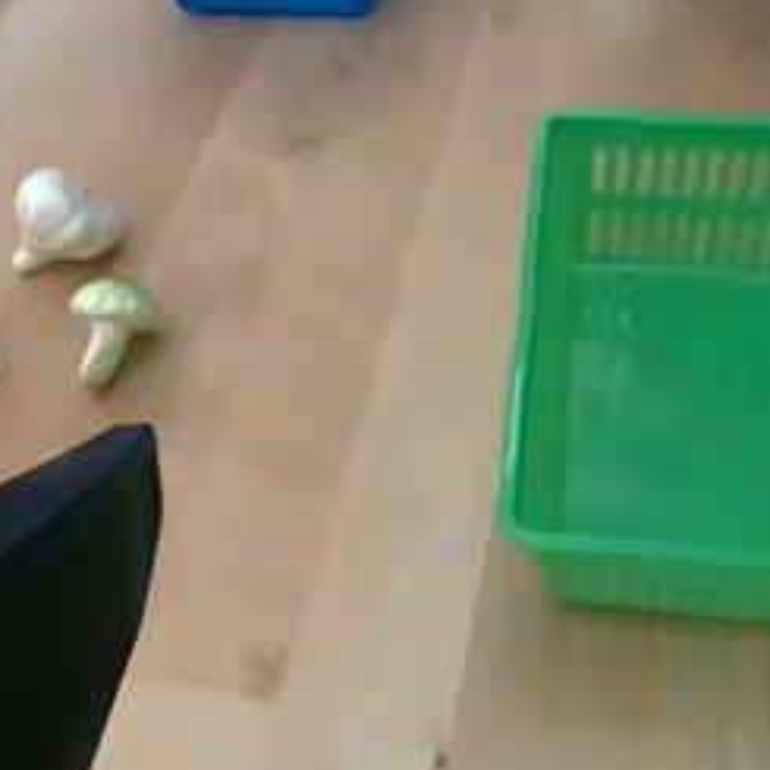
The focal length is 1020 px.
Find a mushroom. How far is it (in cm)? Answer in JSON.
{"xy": [70, 227], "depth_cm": 35.4}
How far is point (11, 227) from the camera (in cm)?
38.9
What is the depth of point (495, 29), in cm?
44.8
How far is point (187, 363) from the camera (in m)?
0.34
